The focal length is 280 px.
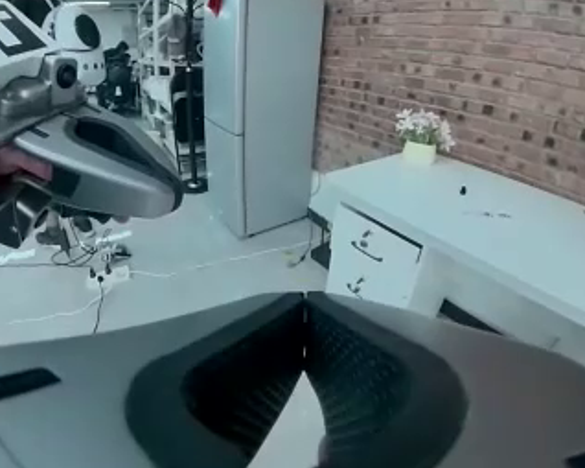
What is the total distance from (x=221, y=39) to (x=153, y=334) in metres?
1.603

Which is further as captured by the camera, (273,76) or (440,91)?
(273,76)

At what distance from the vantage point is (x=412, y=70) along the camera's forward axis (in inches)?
42.22

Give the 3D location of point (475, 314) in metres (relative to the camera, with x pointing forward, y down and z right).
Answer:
(1.178, 0.412, 0.833)

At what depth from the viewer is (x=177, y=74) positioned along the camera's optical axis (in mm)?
2032

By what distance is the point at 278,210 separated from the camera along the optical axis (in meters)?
1.883

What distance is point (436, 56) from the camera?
3.115ft

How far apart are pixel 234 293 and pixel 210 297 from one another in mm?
120

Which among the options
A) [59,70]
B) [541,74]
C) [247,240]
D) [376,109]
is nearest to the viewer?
[59,70]

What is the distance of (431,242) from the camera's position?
0.628 metres

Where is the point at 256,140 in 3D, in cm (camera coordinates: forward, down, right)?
(149.7, -51.5, -20.8)

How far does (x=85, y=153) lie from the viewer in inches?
5.49

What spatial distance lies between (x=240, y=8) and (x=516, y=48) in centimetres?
123.5

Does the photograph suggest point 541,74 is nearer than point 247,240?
Yes

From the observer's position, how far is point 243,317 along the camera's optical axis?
96mm

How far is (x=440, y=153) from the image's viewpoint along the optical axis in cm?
111.3

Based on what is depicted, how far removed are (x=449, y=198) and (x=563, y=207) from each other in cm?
44.2

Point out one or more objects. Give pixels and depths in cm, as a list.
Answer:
- drawers [365, 251]: 85.8 cm
